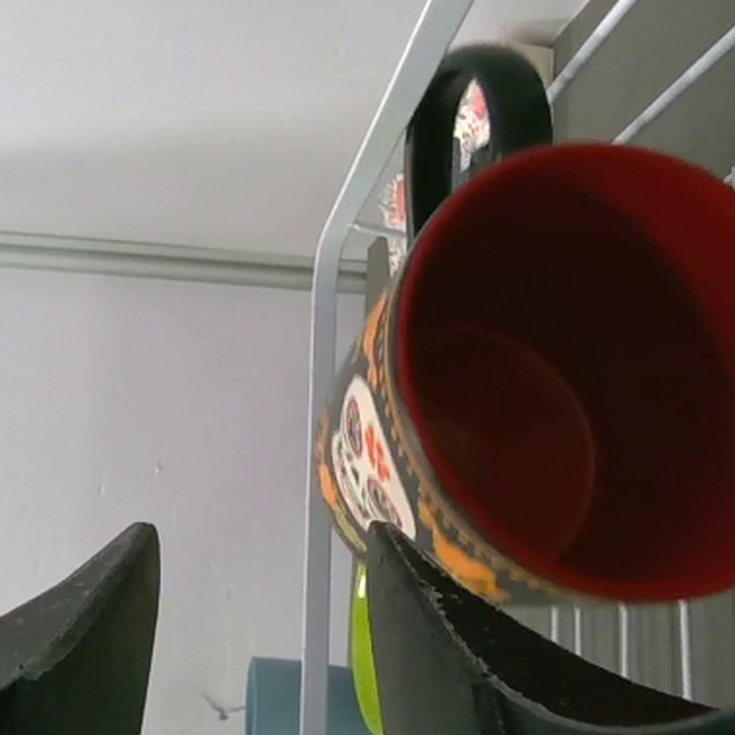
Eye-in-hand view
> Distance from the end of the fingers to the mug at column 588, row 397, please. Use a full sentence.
The mug at column 588, row 397 lies roughly 4.5 inches from the fingertips.
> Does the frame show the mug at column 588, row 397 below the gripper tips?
No.
